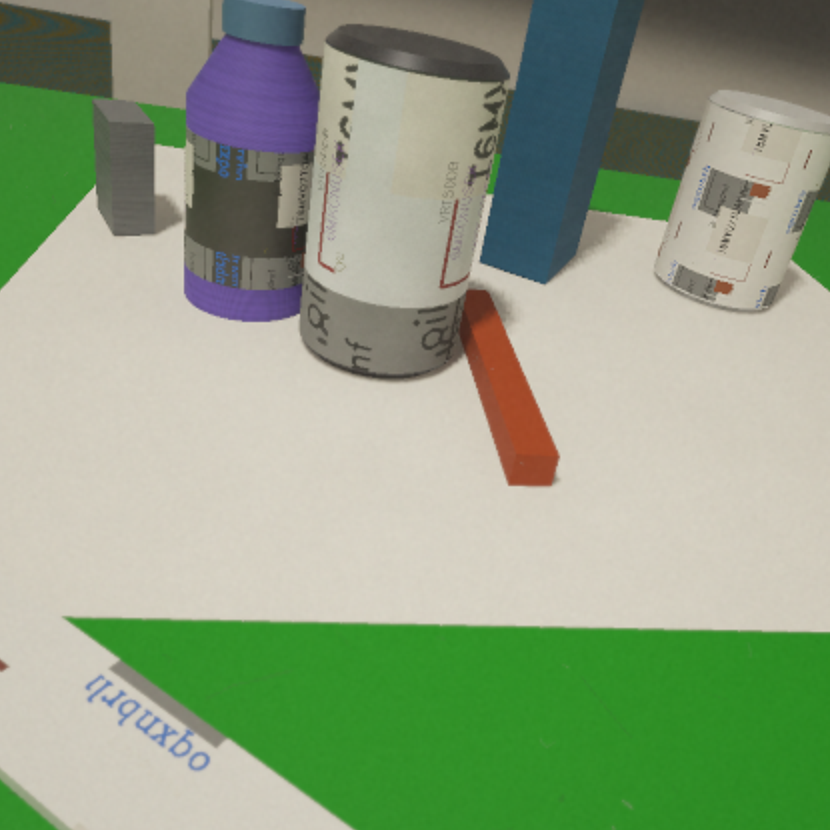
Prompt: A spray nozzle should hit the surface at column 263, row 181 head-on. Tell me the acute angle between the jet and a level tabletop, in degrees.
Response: 0 degrees

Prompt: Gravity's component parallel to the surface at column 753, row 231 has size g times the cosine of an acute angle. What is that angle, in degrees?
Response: 0 degrees

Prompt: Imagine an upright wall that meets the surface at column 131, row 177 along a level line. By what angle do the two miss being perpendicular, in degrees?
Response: 90 degrees

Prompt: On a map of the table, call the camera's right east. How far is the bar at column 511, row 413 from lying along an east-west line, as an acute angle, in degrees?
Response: 84 degrees

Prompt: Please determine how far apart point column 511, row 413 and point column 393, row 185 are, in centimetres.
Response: 9.0 centimeters

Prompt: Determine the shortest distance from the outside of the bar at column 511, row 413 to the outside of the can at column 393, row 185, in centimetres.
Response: 0.5 centimeters

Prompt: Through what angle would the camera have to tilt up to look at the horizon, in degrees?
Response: 33 degrees

